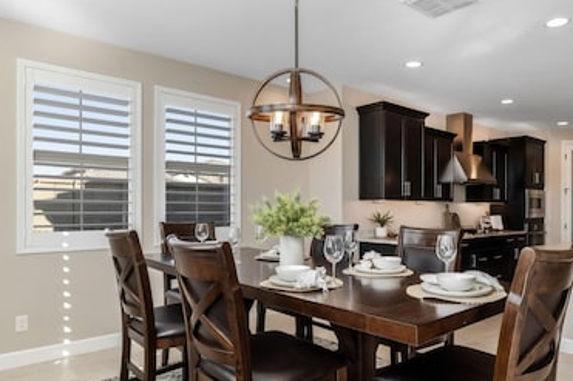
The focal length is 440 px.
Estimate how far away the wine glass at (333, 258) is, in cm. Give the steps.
Endpoints: (334, 234), (334, 277)
True size ≈ 20.0 cm
Apparent size = 277 - 234 = 43 px
Distance = focal length × true size / apparent size = 440 × 20.0 / 43 = 204.7 cm
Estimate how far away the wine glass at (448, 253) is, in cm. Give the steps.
Endpoints: (446, 230), (446, 272)
True size ≈ 18.9 cm
Apparent size = 272 - 230 = 42 px
Distance = focal length × true size / apparent size = 440 × 18.9 / 42 = 198.0 cm
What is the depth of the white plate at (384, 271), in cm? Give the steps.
Endpoints: (352, 268), (409, 272)
True size ≈ 28.9 cm
Apparent size = √((409 - 352)² + (272 - 268)²) = 57 px
Distance = focal length × true size / apparent size = 440 × 28.9 / 57 = 223.1 cm
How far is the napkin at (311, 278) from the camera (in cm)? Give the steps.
Endpoints: (295, 280), (327, 280)
True size ≈ 13.0 cm
Apparent size = 327 - 295 = 32 px
Distance = focal length × true size / apparent size = 440 × 13.0 / 32 = 178.8 cm
